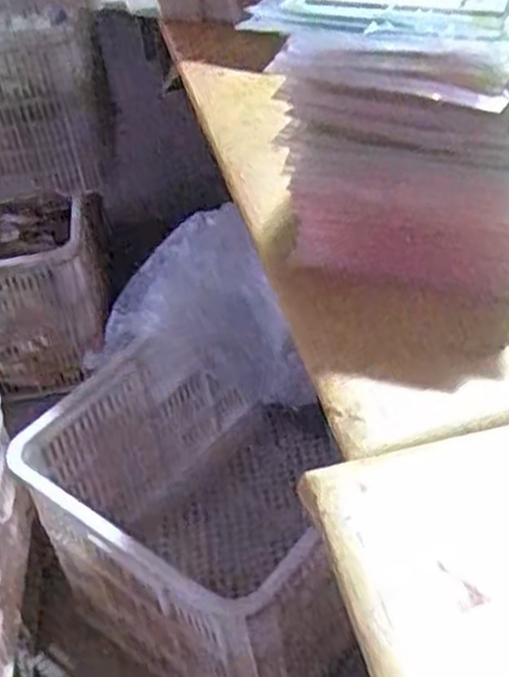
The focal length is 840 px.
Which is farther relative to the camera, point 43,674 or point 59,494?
point 43,674

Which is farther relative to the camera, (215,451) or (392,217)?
(215,451)

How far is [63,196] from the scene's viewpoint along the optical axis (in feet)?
5.40

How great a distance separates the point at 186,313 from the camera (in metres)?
1.27

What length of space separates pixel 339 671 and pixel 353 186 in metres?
0.74

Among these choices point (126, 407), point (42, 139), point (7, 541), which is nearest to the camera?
point (7, 541)

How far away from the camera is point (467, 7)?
0.53m

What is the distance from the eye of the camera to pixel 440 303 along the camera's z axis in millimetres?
596

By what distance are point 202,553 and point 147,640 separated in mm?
243

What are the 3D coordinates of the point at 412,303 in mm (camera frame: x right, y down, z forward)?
(114, -25, 606)

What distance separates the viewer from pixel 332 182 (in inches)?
23.19

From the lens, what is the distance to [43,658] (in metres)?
1.21

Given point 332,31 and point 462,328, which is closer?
point 332,31

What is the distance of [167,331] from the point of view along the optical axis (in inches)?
50.37

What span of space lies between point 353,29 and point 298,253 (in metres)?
0.17

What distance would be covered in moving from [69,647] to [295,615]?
1.143ft

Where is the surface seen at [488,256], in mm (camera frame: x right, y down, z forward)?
(158, -56, 571)

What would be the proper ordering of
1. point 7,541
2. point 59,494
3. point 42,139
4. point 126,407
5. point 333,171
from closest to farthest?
point 333,171 < point 59,494 < point 7,541 < point 126,407 < point 42,139

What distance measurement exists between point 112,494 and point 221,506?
181 millimetres

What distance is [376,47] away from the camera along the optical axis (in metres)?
0.51

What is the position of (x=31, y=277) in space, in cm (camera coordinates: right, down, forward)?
(-39.1, -10.7, 147.8)

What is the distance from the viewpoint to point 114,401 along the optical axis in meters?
1.32

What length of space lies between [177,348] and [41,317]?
0.36m
